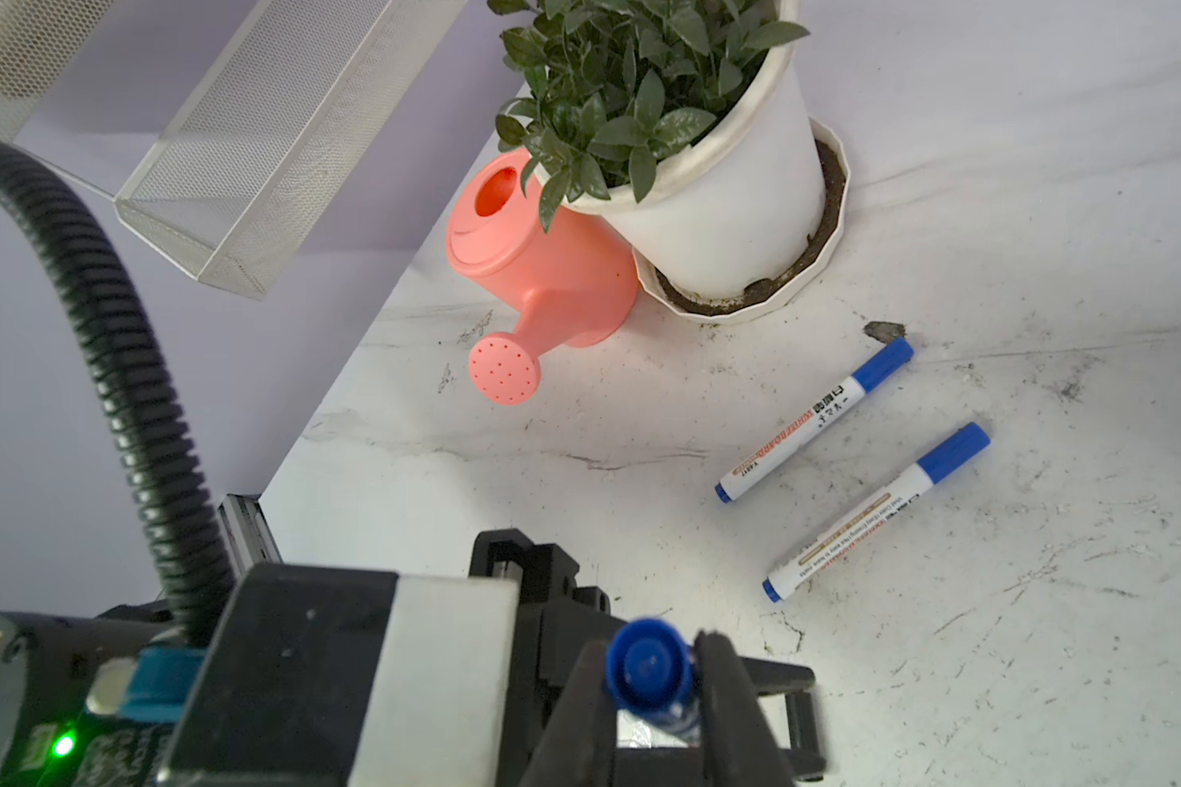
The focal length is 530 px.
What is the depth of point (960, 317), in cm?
30.2
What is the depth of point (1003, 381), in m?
0.280
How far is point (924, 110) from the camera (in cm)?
35.8
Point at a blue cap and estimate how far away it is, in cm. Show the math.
Position in the image: (648, 670)
Edge pixels: (605, 670), (690, 664)
Span in pixels = sqrt((690 - 605)^2 + (670 - 664)^2) = 85 px
True span ≈ 1.3 cm
Depth = focal length * true span / span in pixels = 530 * 1.3 / 85 = 8.1 cm
